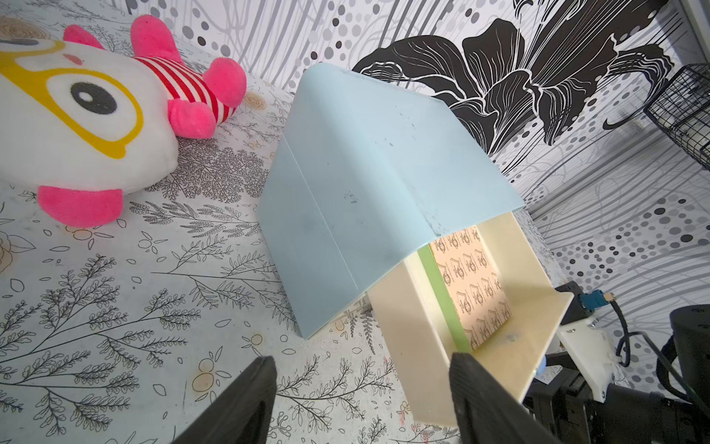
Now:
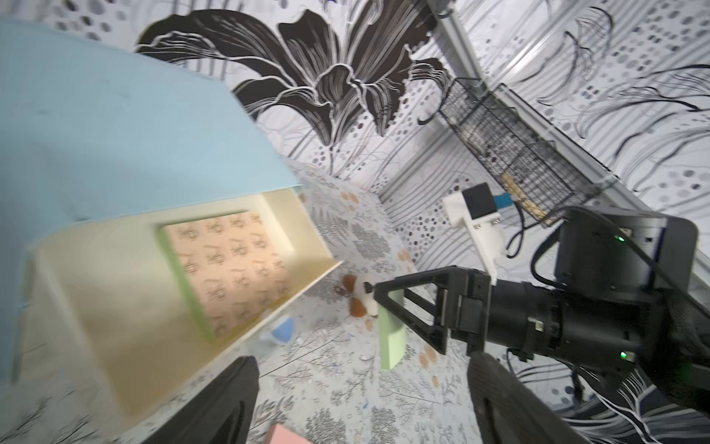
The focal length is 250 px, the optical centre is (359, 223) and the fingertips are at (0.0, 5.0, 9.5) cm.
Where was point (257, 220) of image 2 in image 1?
[477, 237]
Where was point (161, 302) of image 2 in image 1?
[432, 308]
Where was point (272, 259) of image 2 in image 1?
[493, 278]
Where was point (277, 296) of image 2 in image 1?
[503, 319]
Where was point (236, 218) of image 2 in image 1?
[464, 234]
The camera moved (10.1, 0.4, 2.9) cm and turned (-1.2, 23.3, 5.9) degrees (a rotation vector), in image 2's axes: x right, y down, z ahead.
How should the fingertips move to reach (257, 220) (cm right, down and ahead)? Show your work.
Same point in image 1: (477, 237)
Lens distortion: small
With the camera's turn undone = (477, 237) rotated by (1.2, -23.3, -5.9) degrees = (368, 225)
Disparity in x = 368 - 257 = 111 px
Pixels from centre = 368 - 359 = 9 px
Depth = (focal length · move right - pixels from centre · move ahead) / disparity = (250 · 10.1 - 9 · 2.9) / 111 = (2525 - 26.1) / 111 = 2498.9 / 111 = 22.5 cm
Right of the camera = (x - centre x) · depth / focal length = (257 - 359) · 22.5 / 250 = -9.2 cm
Down from the camera = (y - centre y) · depth / focal length = (220 - 223) · 22.5 / 250 = -0.3 cm
From the fingertips = (right, down, depth) - fingertips = (-9.2, -0.3, 22.5) - (0.0, 5.0, 9.5) = (-9.2, -5.3, 13.0) cm
Between the fingers? no
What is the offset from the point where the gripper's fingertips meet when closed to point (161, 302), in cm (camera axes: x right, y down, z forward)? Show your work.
Same point in image 1: (432, 308)
Lens distortion: small
With the camera's turn undone = (432, 308) rotated by (1.2, -23.3, -5.9) degrees = (336, 297)
Disparity in x = 336 - 161 = 175 px
Pixels from centre = 336 - 359 = -23 px
Depth = (focal length · move right - pixels from centre · move ahead) / disparity = (250 · 10.1 - (-23) · 2.9) / 175 = (2525 - (-66.7)) / 175 = 2591.7 / 175 = 14.8 cm
Right of the camera ≈ -11.8 cm
Down from the camera ≈ 4.4 cm
From the fingertips = (right, down, depth) - fingertips = (-11.8, 4.4, 14.8) - (0.0, 5.0, 9.5) = (-11.8, -0.6, 5.3) cm
Between the fingers? no
